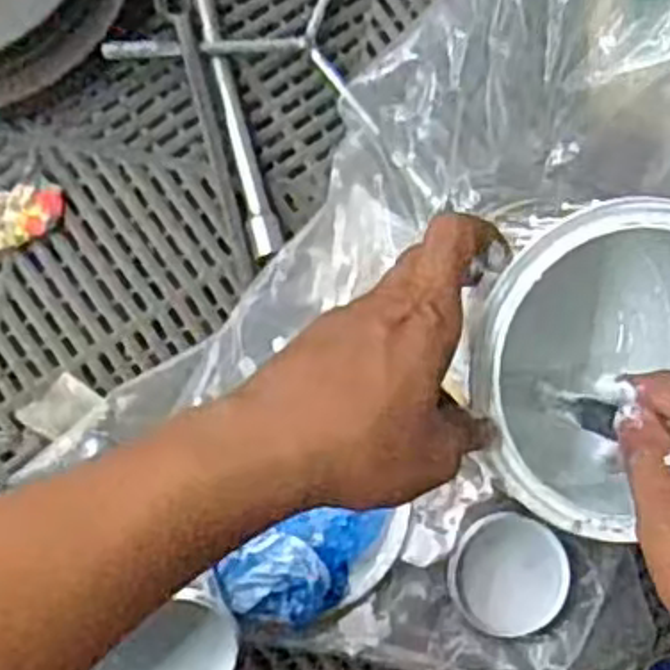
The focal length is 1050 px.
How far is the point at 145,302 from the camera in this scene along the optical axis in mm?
721

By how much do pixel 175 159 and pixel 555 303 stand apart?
0.27 meters

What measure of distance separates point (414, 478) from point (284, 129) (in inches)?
15.11

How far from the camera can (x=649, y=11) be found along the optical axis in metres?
0.63

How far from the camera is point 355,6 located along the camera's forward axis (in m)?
0.74

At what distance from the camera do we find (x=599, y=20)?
2.115ft

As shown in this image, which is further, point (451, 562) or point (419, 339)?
point (451, 562)

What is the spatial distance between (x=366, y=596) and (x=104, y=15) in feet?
1.35

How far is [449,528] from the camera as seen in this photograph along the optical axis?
2.157 ft

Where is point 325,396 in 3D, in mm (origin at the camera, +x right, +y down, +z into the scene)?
(-3, 23, 387)

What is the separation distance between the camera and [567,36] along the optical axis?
0.64 meters

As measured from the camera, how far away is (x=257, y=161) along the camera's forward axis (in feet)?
2.36

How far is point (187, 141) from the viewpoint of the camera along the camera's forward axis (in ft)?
2.41

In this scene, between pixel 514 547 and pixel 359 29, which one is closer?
pixel 514 547

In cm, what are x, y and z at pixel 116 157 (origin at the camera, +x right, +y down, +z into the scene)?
(-14.2, -11.7, 73.4)

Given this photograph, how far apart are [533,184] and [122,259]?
27.8 centimetres

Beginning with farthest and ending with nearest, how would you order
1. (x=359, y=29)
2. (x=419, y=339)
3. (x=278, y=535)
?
(x=359, y=29) > (x=278, y=535) > (x=419, y=339)

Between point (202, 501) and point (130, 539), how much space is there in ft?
0.09

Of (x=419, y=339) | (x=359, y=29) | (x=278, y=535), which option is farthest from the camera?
(x=359, y=29)

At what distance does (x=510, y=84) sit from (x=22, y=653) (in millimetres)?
477

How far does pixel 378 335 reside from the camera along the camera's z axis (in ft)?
1.36

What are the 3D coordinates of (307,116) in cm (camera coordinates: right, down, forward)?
(-1.6, -14.8, 73.1)
